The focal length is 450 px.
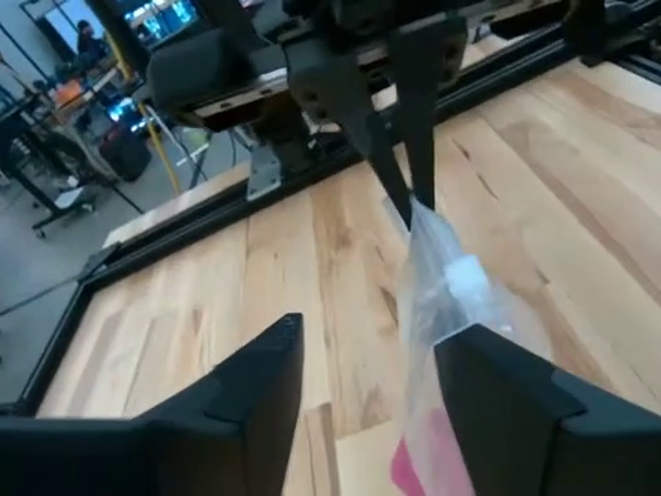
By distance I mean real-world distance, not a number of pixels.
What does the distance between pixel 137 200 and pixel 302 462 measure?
3.633 metres

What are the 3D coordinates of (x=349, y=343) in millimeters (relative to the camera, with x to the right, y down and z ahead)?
(15, 78, 364)

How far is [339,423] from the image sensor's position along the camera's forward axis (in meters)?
0.315

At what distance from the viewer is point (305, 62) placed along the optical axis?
0.181m

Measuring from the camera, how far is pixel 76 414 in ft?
1.537

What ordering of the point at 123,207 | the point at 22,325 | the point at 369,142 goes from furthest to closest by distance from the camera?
the point at 123,207, the point at 22,325, the point at 369,142

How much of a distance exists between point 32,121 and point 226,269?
14.113 feet

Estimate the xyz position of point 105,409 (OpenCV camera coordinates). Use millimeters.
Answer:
(-229, 164, 450)

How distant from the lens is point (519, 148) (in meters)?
0.442

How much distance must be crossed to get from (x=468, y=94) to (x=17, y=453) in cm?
57.1

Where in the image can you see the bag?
(438,283)

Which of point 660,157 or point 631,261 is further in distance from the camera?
point 660,157

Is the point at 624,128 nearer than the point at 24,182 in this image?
Yes

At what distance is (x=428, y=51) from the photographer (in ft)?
0.572

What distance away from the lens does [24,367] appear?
2.522 meters

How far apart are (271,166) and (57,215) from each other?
415.8 centimetres

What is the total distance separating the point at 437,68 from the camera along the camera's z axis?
0.177 m

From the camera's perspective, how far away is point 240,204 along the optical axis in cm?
60.1
